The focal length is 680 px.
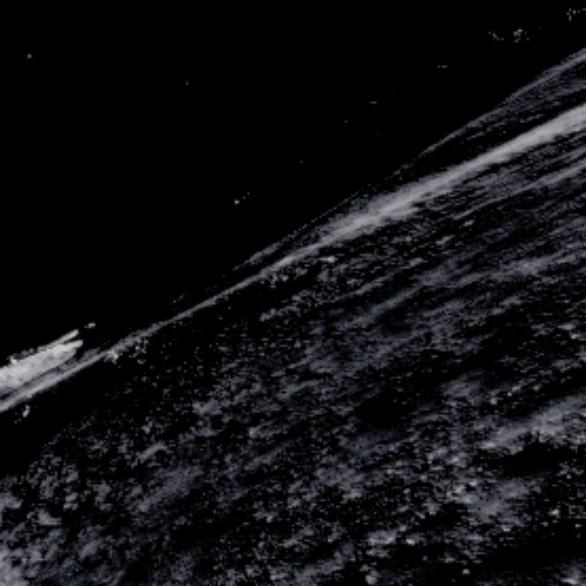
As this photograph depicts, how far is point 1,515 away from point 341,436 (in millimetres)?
16616

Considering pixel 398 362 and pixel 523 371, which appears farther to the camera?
pixel 398 362

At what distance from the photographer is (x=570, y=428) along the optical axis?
16.6 ft

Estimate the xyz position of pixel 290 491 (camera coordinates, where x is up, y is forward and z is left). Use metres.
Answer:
(-2.47, 8.52, -0.04)

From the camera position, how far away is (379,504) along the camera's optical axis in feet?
20.9

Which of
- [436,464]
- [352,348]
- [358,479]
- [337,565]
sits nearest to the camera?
[337,565]

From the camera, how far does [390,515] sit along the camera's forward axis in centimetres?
599

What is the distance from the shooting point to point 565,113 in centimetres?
3667

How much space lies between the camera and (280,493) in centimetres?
873

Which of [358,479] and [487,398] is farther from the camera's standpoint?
[358,479]

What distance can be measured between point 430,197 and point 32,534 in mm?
19587

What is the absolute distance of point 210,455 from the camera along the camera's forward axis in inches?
535

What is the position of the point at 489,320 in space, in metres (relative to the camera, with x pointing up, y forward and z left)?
(-0.39, 9.22, -2.81)

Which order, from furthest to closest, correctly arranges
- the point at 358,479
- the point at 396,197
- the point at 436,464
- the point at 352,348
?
the point at 396,197, the point at 352,348, the point at 358,479, the point at 436,464

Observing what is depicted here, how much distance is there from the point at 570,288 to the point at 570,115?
93.6ft

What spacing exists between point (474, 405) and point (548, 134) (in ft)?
80.5

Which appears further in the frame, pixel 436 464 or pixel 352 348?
pixel 352 348

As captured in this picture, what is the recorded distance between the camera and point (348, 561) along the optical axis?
5.77 m

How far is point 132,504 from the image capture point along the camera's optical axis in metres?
14.4

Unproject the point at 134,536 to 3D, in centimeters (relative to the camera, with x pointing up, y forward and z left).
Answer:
(-406, 1196, 250)

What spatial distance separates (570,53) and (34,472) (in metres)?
61.7

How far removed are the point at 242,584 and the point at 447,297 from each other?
6.93 m

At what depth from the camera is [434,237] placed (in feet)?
65.3
